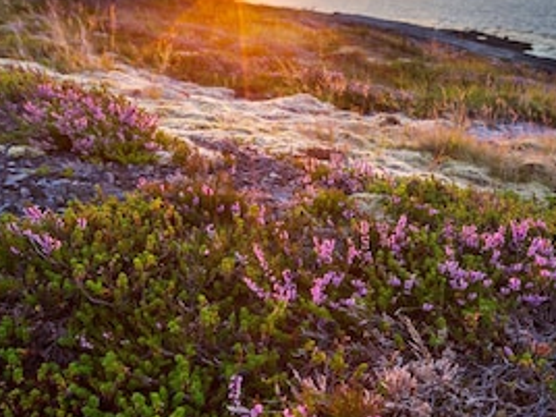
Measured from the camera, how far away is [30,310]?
4.02 m

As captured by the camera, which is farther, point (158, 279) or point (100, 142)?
point (100, 142)

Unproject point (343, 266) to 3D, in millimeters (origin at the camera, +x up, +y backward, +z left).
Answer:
(-438, -4629, -492)

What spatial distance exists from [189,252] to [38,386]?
139 cm

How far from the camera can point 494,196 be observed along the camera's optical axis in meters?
6.80

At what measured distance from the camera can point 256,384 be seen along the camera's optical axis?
347cm

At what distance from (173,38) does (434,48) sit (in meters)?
25.8

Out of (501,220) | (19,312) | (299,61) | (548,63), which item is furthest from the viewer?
(548,63)

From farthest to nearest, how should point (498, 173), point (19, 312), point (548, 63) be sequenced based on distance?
point (548, 63), point (498, 173), point (19, 312)

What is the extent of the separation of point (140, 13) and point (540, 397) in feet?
130

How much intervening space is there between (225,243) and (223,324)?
934mm

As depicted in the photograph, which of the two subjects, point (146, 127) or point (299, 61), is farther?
point (299, 61)

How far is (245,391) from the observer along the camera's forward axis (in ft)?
11.3

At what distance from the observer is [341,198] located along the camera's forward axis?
5798 mm

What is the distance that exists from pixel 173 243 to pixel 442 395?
215cm

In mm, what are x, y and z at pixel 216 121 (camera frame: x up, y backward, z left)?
(1391, -10518, 970)

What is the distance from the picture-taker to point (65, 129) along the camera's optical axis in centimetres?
704

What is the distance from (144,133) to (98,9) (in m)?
30.3

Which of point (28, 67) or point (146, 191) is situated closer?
point (146, 191)

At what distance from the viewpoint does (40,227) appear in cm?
465

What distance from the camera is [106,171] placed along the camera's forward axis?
6553 millimetres

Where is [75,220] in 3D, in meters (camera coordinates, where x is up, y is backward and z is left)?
(-0.11, -4.82, 1.49)

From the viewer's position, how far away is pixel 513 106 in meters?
22.4
